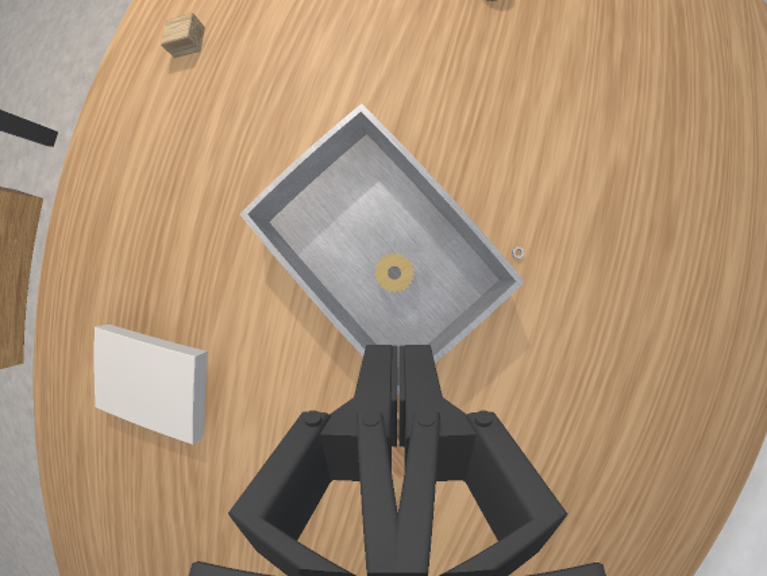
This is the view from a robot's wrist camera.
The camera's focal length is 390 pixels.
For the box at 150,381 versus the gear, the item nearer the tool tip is the gear.
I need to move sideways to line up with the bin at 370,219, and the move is 24 mm left.
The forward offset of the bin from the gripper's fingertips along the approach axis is 221 mm.
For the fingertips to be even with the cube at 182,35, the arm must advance 291 mm.
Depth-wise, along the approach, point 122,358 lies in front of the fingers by 139 mm.
